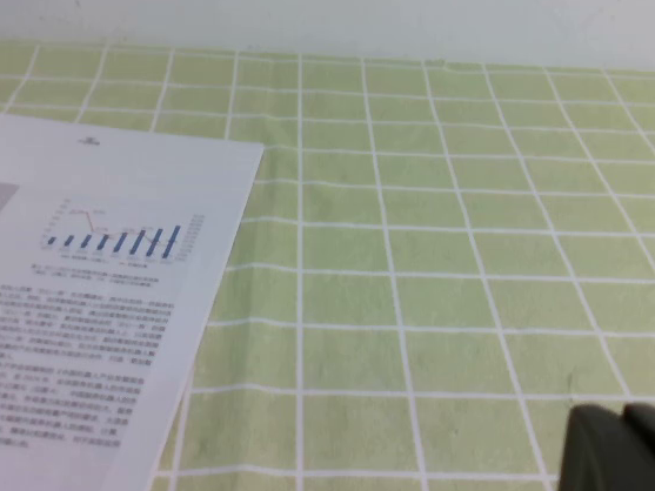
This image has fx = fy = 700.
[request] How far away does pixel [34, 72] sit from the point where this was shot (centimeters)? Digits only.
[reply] 52
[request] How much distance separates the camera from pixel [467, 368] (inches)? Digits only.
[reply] 13
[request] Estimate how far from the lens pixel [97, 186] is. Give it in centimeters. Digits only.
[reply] 42
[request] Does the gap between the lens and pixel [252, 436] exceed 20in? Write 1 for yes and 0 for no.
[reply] 0
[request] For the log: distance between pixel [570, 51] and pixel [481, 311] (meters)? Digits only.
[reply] 0.32
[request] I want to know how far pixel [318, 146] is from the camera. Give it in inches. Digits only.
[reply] 19
